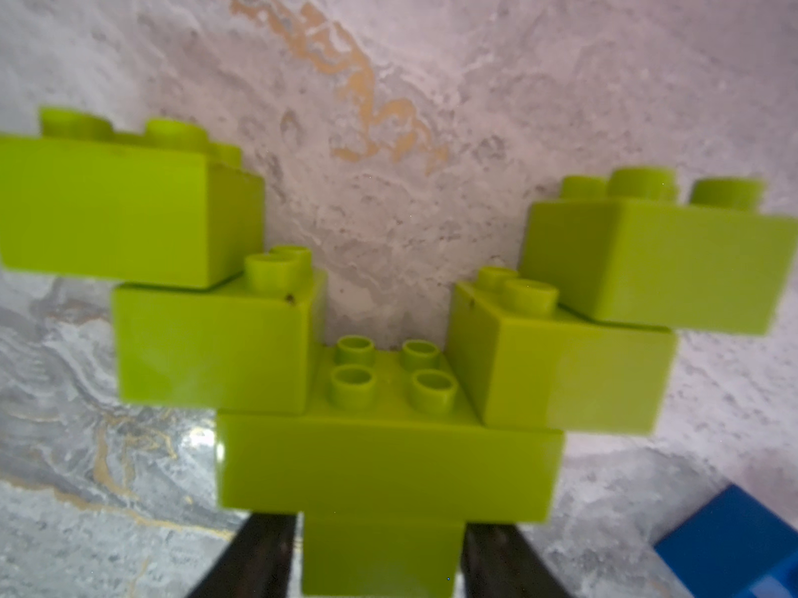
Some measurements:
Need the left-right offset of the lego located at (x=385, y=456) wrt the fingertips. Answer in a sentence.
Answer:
The side offset from the fingertips to the lego located at (x=385, y=456) works out to 0.2 centimetres to the right.
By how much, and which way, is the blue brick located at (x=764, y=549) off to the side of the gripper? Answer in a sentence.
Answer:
Measured sideways from the fingers, the position of the blue brick located at (x=764, y=549) is 10.6 centimetres to the right.
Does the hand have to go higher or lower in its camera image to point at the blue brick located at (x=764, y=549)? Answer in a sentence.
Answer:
As shown by the wrist cam, the gripper reaches the blue brick located at (x=764, y=549) in aim by moving down.
